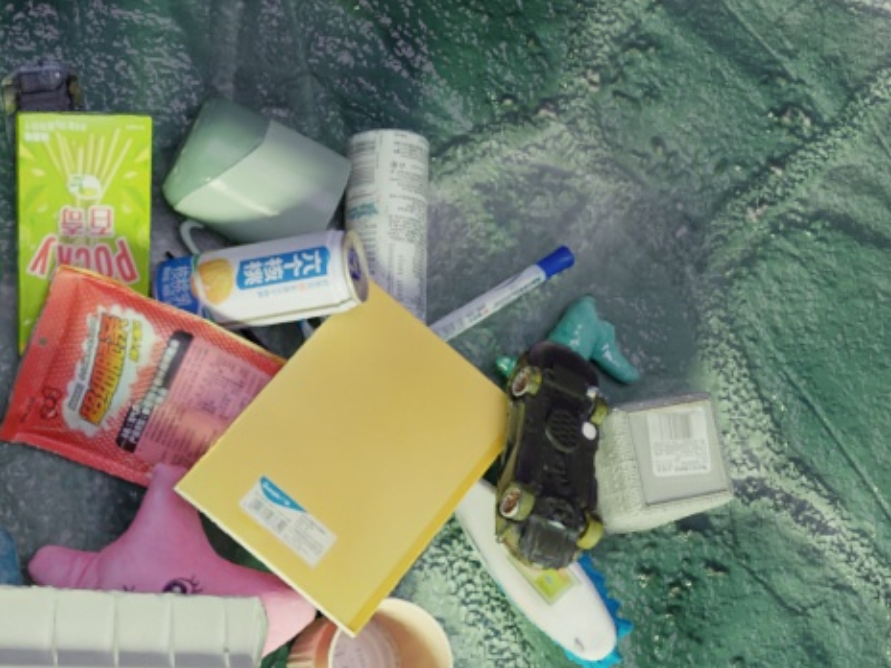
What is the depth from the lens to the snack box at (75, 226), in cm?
113.7
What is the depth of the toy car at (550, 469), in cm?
114.4
